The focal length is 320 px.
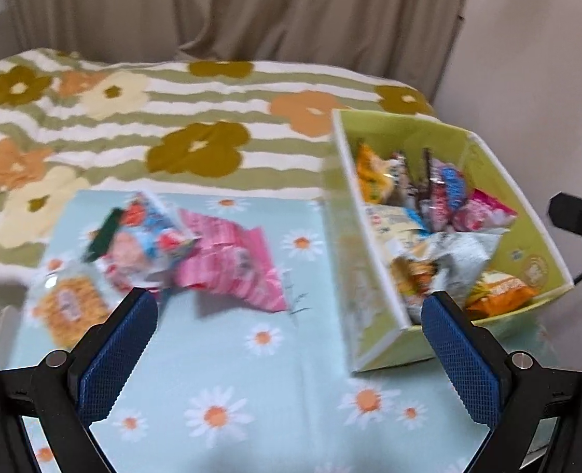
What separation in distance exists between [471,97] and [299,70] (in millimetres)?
746

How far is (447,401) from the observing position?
11.88 inches

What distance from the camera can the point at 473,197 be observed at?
42.2cm

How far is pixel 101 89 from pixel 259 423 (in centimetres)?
120.2

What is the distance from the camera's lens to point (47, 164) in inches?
27.33

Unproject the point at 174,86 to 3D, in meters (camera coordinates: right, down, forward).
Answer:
(-0.431, -0.538, 1.019)

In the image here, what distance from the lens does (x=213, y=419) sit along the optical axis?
27.6 cm

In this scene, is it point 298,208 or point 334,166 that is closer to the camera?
point 334,166

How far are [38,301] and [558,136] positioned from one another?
1.28 m

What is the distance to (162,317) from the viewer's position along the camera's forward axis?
33.7 cm

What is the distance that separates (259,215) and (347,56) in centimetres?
121.4

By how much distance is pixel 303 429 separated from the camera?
279 mm

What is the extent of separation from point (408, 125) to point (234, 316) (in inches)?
14.51

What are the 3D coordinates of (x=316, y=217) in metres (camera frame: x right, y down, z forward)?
(0.037, -0.028, 0.464)

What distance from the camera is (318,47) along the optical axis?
49.78 inches

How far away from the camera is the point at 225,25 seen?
112.4cm

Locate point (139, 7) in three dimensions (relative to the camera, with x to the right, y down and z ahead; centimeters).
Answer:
(-65.5, -95.8, 98.5)

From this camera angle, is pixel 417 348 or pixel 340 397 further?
pixel 340 397

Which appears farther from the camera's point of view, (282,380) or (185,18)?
(185,18)

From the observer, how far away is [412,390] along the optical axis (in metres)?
0.31

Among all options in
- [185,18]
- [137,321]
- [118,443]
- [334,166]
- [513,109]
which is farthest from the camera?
[185,18]

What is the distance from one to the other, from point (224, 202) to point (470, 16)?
4.455 feet

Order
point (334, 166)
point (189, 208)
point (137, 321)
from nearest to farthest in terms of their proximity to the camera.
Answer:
1. point (137, 321)
2. point (334, 166)
3. point (189, 208)
